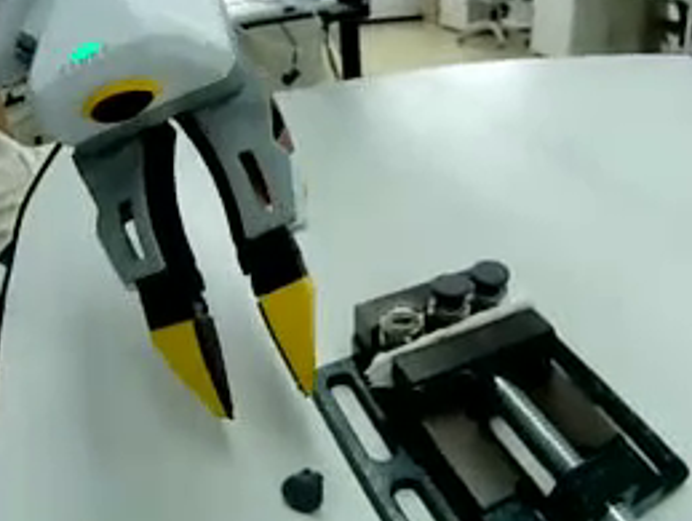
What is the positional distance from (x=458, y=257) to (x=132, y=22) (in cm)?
28.5

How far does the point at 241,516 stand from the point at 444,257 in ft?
0.754

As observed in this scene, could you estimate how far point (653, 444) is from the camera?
0.794ft

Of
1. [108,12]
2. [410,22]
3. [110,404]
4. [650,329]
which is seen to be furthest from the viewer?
[410,22]

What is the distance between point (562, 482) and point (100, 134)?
23.0 centimetres

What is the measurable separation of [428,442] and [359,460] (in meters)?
0.035

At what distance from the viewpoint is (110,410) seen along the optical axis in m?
0.289

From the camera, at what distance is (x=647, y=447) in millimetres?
242

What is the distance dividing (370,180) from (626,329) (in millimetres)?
262

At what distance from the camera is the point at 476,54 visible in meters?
3.787

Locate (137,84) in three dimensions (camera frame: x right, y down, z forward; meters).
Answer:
(-0.068, -0.059, 0.172)

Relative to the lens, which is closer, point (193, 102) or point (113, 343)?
point (193, 102)

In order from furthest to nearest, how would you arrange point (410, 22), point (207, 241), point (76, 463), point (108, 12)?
point (410, 22)
point (207, 241)
point (76, 463)
point (108, 12)

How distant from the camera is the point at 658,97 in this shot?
722 mm

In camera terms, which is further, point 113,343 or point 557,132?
point 557,132

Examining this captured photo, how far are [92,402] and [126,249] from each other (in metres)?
0.118

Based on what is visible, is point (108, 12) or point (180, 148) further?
point (180, 148)

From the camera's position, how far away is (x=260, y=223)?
0.748 ft

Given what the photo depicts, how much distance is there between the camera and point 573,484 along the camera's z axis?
0.191m

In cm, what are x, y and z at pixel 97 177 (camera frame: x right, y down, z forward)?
(-10.7, -3.7, 22.7)

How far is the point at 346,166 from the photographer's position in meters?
0.528

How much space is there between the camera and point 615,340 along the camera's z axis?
316mm

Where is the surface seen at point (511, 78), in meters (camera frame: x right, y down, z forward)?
(0.237, -0.266, 0.770)
